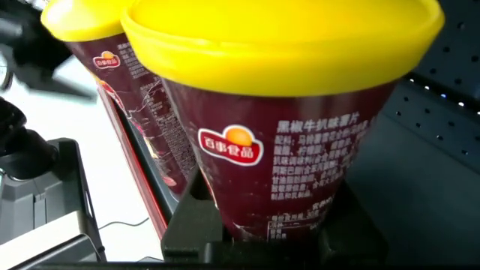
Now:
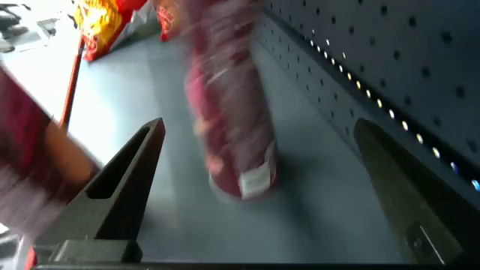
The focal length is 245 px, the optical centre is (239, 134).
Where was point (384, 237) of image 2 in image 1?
[394, 144]
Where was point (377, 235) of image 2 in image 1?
[390, 144]
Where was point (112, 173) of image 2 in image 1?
on the gripper
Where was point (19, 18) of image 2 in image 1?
out of view
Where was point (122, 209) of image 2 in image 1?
on the gripper
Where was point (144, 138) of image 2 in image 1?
on the gripper
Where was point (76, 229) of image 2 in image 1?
on the gripper
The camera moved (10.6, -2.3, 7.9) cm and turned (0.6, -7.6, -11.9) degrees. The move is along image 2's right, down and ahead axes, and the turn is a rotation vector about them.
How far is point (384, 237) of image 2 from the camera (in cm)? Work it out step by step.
In image 1: (394, 144)
Lens distortion: small
Without the rotation = (394, 144) rotated by (-0.6, 7.6, 11.9) degrees = (438, 186)
Shift in x = 438 - 384 = 54 px
Pixels from centre = 438 - 239 = 199 px
Depth = (focal length * move right - pixels from centre * move ahead) / shift = (245 * 10.6 - 199 * 7.9) / 54 = (2597 - 1572.1) / 54 = 1024.9 / 54 = 19.0 cm
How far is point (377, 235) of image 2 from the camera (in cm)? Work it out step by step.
In image 1: (390, 144)
Lens distortion: small
Without the rotation = (390, 144) rotated by (-0.6, 7.6, 11.9) degrees = (433, 185)
Shift in x = 433 - 377 = 56 px
Pixels from centre = 433 - 239 = 194 px
Depth = (focal length * move right - pixels from centre * move ahead) / shift = (245 * 10.6 - 194 * 7.9) / 56 = (2597 - 1532.6) / 56 = 1064.4 / 56 = 19.0 cm
